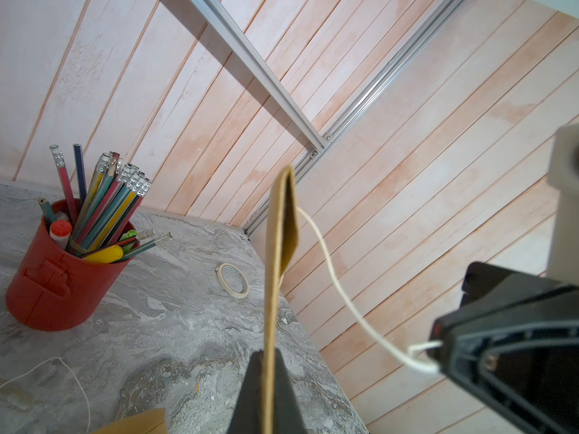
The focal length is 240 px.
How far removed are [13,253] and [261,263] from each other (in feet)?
1.820

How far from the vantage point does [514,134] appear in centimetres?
62.8

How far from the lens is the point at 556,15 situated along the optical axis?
2.044 feet

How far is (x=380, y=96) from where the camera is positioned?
76.3 cm

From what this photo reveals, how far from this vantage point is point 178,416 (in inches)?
11.52

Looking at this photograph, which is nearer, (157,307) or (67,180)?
(67,180)

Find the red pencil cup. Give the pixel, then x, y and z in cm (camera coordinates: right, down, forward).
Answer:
(56,285), at (-23.4, 6.4, 22.1)

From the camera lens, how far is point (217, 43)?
1.415 ft

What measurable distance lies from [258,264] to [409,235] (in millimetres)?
428

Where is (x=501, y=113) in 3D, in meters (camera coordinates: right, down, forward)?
(0.503, -0.233, 0.642)

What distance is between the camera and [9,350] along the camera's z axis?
0.214 meters

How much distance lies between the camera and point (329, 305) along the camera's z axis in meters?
0.752

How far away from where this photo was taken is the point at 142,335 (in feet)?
1.067

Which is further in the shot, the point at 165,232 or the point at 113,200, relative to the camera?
the point at 165,232

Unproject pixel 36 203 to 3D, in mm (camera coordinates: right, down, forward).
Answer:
(-388, -19, 334)

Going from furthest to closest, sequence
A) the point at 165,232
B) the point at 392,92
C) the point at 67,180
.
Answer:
the point at 392,92
the point at 165,232
the point at 67,180

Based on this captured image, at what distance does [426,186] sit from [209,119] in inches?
22.66

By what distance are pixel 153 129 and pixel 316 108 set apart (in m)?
0.433
